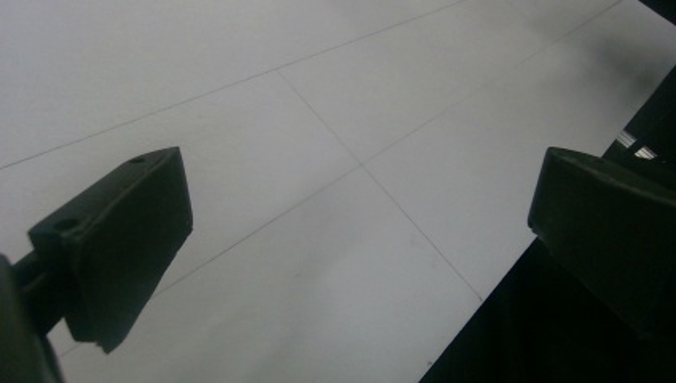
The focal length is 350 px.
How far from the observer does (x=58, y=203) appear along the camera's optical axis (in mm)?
159

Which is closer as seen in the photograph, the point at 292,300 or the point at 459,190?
the point at 292,300

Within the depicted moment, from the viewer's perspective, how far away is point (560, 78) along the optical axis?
1.103 ft

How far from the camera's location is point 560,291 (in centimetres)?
21.9

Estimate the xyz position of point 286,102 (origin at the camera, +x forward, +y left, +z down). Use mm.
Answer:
(228, 33, -58)

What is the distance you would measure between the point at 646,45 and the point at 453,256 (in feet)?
1.45

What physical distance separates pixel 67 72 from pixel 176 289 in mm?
144

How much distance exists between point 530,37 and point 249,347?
393 millimetres

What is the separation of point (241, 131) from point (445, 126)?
5.82 inches

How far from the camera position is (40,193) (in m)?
0.16

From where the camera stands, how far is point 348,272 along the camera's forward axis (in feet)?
0.60

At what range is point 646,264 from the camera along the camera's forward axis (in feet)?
0.20

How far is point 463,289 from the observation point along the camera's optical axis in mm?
195

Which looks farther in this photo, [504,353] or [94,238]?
[504,353]

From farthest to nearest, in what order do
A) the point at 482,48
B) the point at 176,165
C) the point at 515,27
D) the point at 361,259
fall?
the point at 515,27 > the point at 482,48 > the point at 361,259 > the point at 176,165

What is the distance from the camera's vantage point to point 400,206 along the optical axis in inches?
8.35

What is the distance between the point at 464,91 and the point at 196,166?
217 mm

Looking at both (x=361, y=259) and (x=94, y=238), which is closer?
(x=94, y=238)

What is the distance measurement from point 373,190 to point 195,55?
5.81 inches

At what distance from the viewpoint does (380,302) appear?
0.586 ft

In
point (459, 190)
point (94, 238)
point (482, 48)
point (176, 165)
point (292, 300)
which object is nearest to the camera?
point (94, 238)

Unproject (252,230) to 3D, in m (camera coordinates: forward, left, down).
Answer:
(0.179, 0.043, 0.021)

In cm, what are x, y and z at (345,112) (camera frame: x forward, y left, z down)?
(23.8, -0.6, -5.4)
